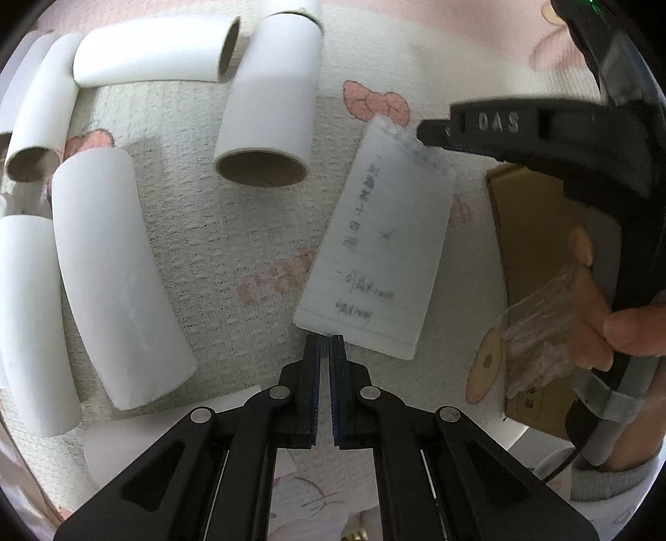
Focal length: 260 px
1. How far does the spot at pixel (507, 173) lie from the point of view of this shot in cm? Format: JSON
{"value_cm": 16.3}
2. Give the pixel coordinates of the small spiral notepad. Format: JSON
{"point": [375, 250]}
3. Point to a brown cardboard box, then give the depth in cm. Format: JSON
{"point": [529, 233], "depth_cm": 16.0}
